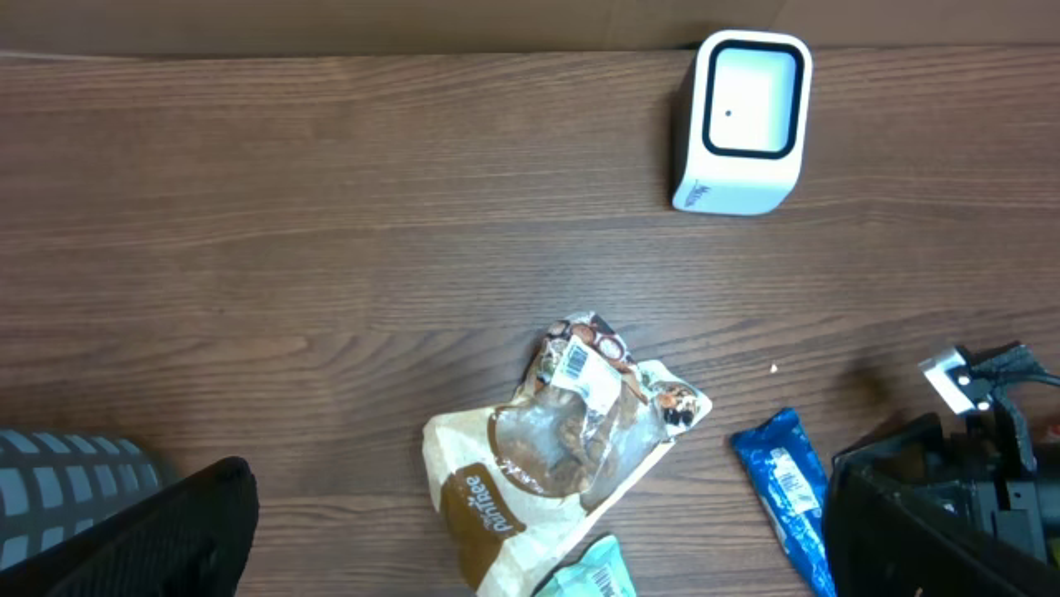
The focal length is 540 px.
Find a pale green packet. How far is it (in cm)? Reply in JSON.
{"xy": [598, 571], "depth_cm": 38.5}
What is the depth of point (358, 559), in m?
0.40
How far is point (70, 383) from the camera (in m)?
0.42
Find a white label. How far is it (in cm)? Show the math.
Pixel: (797, 488)
Edge pixels: (775, 450), (808, 510)
Size in the image = √((808 - 775)² + (510 - 450)²) = 68 px
Real size ≈ 4.9 cm
Distance from the camera = focal length × real size / size in the image = 540 × 4.9 / 68 = 38.9 cm
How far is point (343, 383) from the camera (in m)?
0.42
